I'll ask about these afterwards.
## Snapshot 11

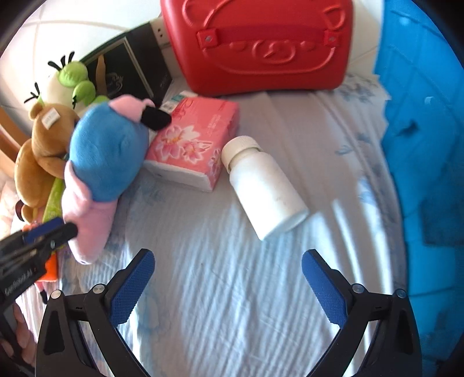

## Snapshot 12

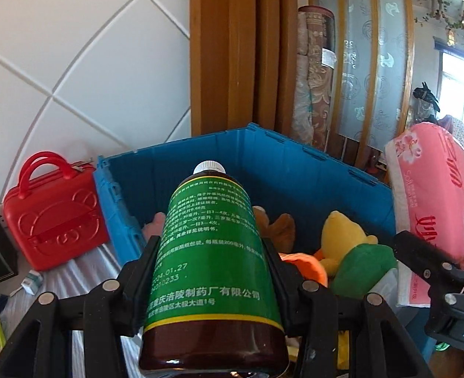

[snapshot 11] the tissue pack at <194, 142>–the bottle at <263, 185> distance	0.088 m
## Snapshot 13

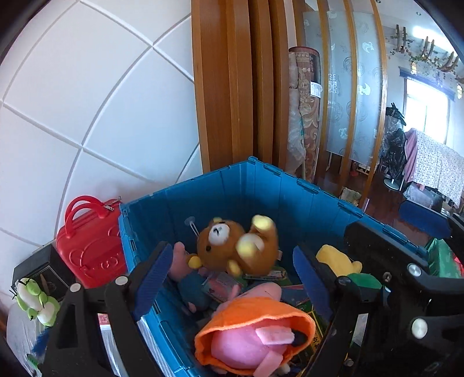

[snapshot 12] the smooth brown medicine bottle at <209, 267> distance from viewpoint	0.077 m
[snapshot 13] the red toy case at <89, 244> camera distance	0.377 m
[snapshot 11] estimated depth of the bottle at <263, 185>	0.159 m
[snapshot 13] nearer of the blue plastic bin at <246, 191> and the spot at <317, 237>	the spot at <317, 237>
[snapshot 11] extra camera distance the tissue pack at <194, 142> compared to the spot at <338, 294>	0.124 m
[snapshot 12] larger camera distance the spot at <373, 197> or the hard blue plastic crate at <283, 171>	the hard blue plastic crate at <283, 171>
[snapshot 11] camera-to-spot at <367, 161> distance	0.191 m
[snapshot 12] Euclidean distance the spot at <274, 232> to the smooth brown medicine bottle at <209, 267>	0.412 m
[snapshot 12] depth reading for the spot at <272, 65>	0.743 m
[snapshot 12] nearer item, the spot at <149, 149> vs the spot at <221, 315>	the spot at <221, 315>
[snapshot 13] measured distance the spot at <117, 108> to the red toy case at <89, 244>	0.423 m
